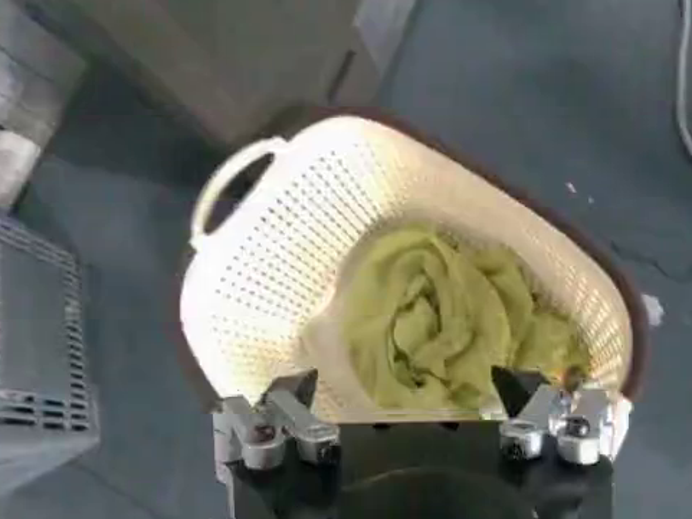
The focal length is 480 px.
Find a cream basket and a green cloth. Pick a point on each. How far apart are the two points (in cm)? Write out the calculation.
Cream basket: pixel (353, 178), depth ~ 55.1 cm
Green cloth: pixel (449, 318), depth ~ 54.1 cm
Difference in the image plane ~ 19.5 cm
Depth difference = 55.1 - 54.1 = 1.0 cm
Straight-line distance = sqrt(difference in the image plane**2 + depth difference**2) = sqrt(19.5**2 + 1.0**2) = 19.5 cm
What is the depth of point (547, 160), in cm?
62.0
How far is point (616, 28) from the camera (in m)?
0.64
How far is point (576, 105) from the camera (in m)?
0.63
